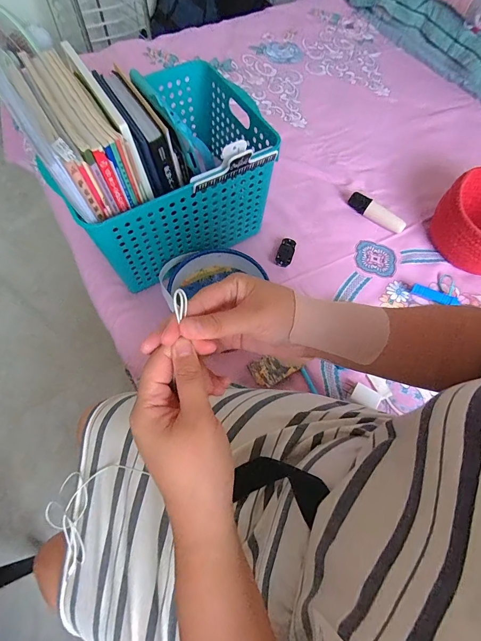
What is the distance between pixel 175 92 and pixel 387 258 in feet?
1.730

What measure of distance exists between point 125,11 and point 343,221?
4.709ft

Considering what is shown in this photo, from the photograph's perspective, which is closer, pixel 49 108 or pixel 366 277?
pixel 49 108

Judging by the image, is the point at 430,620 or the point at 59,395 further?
the point at 59,395

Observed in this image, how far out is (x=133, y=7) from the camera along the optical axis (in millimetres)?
1403

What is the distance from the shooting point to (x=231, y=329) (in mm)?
256

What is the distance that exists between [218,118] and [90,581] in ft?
2.565

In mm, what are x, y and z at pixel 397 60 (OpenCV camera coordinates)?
(467, -777, 1010)

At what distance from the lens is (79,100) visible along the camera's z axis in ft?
1.421

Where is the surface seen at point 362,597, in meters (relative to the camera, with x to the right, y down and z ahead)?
(0.075, 0.172, 0.210)

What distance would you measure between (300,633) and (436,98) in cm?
121.0

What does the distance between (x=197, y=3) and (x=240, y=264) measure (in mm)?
1460

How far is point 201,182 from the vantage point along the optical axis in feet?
1.614

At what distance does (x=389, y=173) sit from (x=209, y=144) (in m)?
0.441

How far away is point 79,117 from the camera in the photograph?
0.417 metres

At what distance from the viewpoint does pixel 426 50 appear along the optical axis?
991mm

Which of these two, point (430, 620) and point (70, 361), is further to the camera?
point (70, 361)

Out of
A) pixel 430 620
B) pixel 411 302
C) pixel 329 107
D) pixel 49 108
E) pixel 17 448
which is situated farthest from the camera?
pixel 17 448

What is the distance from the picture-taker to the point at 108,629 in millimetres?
401

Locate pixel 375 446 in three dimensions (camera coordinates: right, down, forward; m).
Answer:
(0.128, 0.119, 0.320)

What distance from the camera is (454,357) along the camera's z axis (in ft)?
1.128

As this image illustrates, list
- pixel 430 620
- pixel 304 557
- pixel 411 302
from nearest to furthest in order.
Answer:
pixel 430 620 < pixel 304 557 < pixel 411 302

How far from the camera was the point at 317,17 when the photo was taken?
106.1 cm
